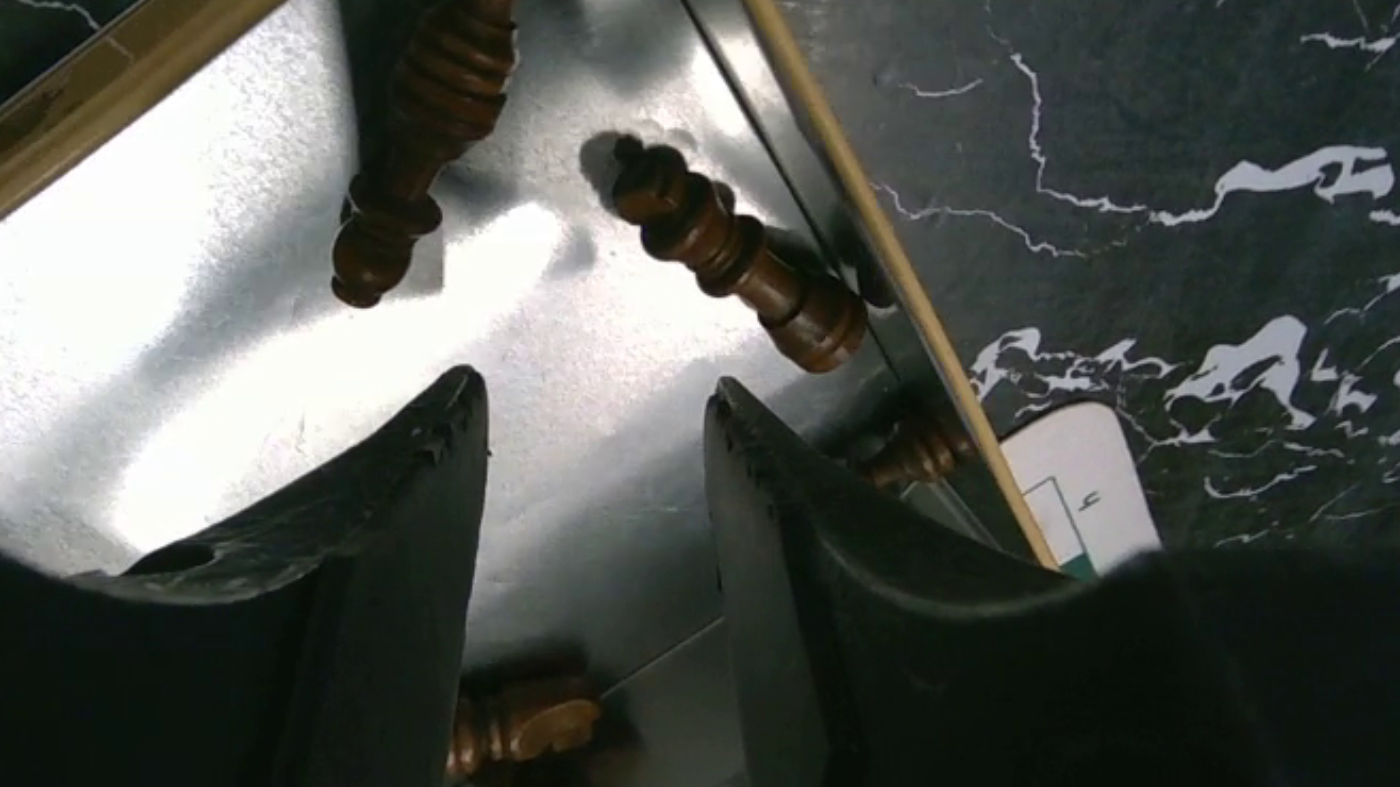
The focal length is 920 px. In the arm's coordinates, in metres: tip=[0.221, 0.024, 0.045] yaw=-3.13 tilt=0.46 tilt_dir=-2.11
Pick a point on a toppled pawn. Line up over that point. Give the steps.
Toppled pawn: pixel (530, 722)
Going straight down, the gripper lands at: (552, 308)
Offset right in the image ~ -0.009 m
Offset up in the image ~ -0.103 m
Image right, in the arm's axes = (cos(yaw), sin(yaw)) = (cos(-3.13), sin(-3.13)) = (-1.000, -0.012)
Image up, in the arm's axes = (-sin(yaw), cos(yaw)) = (0.012, -1.000)
Move = offset right * image right + offset up * image up = -0.009 * (-1.000, -0.012) + (-0.103) * (0.012, -1.000) = (0.008, 0.103) m
Goal = tip + move = (0.221, 0.024) + (0.008, 0.103) = (0.229, 0.127) m
Distance to move = sqrt(0.008**2 + 0.103**2) = 0.103 m
Lined up to begin with (within 0.02 m)? 0.103 >= 0.02, so no
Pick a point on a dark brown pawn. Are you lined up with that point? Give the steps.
Dark brown pawn: pixel (454, 64)
Going straight down, the gripper lands at: (552, 308)
Offset right in the image ~ -0.016 m
Offset up in the image ~ 0.052 m
Image right, in the arm's axes = (cos(yaw), sin(yaw)) = (cos(-3.13), sin(-3.13)) = (-1.000, -0.012)
Image up, in the arm's axes = (-sin(yaw), cos(yaw)) = (0.012, -1.000)
Move = offset right * image right + offset up * image up = -0.016 * (-1.000, -0.012) + 0.052 * (0.012, -1.000) = (0.017, -0.052) m
Goal = tip + move = (0.221, 0.024) + (0.017, -0.052) = (0.238, -0.028) m
Distance to move = sqrt(0.017**2 + (-0.052)**2) = 0.055 m
Lined up (within 0.02 m)? 0.055 >= 0.02, so no
